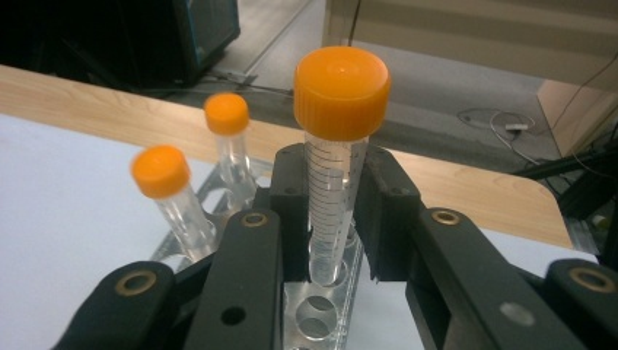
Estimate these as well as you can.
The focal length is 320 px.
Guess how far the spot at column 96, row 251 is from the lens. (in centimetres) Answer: From where the picture was taken, the spot at column 96, row 251 is about 23.4 cm away.
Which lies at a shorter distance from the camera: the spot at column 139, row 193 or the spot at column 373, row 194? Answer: For the spot at column 139, row 193 versus the spot at column 373, row 194, closer to the camera is the spot at column 373, row 194.
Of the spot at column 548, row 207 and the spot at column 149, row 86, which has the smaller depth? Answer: Measured from the camera, the closer of the spot at column 548, row 207 and the spot at column 149, row 86 is the spot at column 548, row 207.
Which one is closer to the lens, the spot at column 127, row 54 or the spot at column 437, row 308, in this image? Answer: Between the spot at column 127, row 54 and the spot at column 437, row 308, the lens is nearest to the spot at column 437, row 308.
